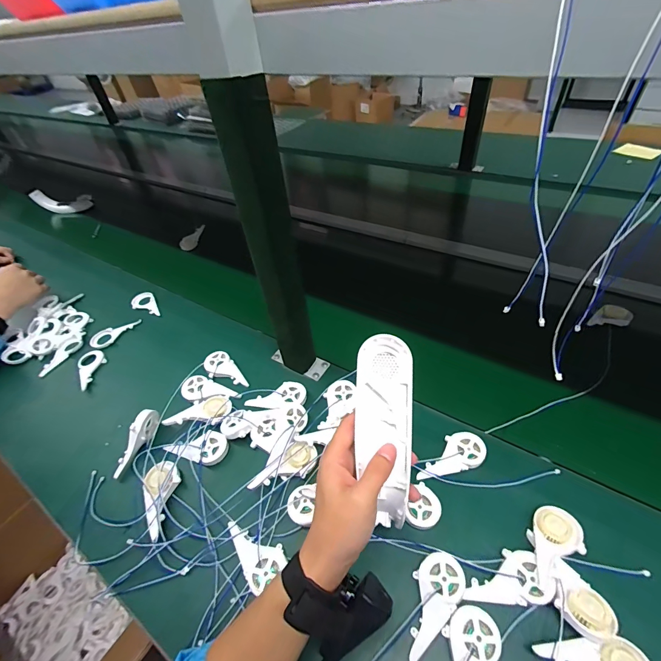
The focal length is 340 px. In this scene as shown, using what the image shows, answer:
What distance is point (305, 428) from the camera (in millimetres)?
481

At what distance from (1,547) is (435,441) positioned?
0.960 meters

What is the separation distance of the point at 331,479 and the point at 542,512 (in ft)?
0.849

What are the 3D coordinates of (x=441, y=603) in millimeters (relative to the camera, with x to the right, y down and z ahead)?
(109, 267, 333)

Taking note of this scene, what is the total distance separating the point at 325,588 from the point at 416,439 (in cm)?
22.3

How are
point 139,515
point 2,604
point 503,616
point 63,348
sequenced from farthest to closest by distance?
point 2,604 > point 63,348 > point 139,515 > point 503,616

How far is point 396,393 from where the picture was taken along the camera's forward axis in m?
0.334

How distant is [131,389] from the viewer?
57.6 centimetres

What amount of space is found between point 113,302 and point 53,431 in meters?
0.322

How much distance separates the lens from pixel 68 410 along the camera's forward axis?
55.4 cm

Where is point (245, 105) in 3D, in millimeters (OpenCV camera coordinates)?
(-76, -200, 301)

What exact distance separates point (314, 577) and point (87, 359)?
22.67 inches

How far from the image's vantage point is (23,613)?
782 millimetres

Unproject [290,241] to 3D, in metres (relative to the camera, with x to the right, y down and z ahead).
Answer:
(-0.049, -0.111, 0.419)

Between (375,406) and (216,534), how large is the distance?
0.821 ft

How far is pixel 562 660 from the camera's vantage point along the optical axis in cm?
29.8

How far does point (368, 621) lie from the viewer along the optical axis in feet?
0.937

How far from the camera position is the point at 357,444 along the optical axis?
1.055ft

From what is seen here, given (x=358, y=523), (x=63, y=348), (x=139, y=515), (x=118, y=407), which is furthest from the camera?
(x=63, y=348)

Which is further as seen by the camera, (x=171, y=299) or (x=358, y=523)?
(x=171, y=299)

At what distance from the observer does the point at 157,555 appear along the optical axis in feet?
1.262

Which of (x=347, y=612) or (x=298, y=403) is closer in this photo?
(x=347, y=612)

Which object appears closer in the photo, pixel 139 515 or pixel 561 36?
pixel 561 36
